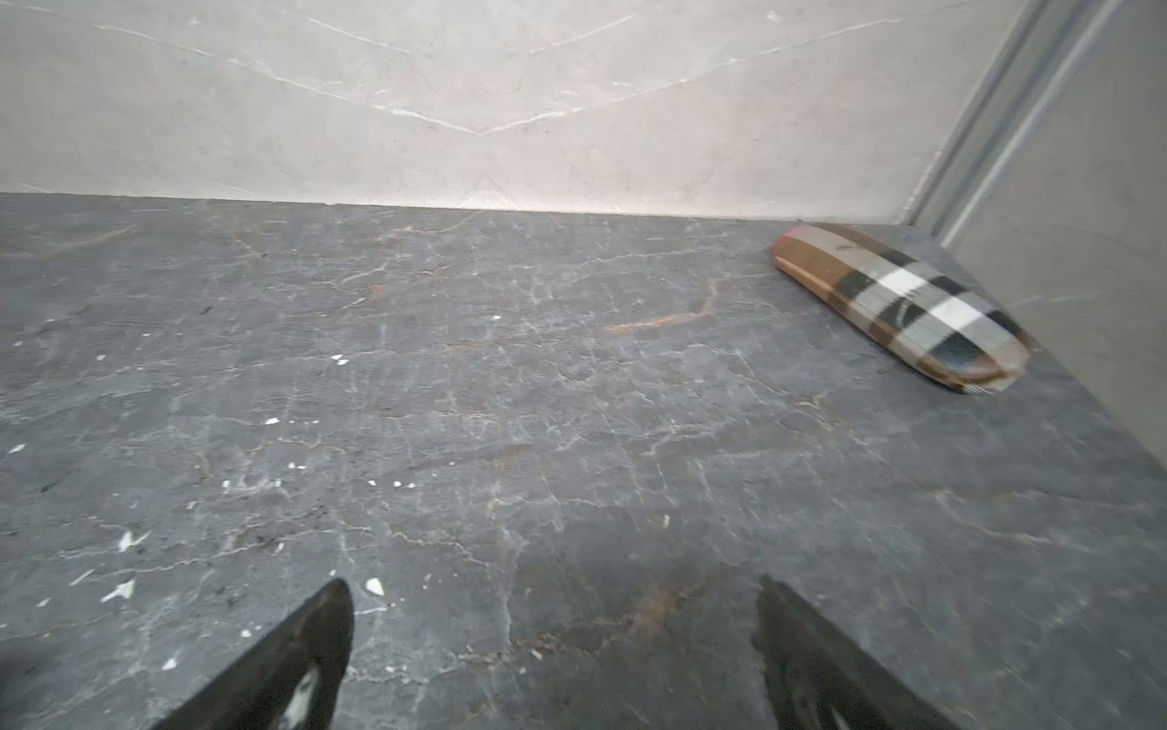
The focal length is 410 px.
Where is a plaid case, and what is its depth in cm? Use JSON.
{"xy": [896, 303], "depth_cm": 25.9}
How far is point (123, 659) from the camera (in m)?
0.160
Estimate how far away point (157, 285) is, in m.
0.332
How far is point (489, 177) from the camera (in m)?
0.417
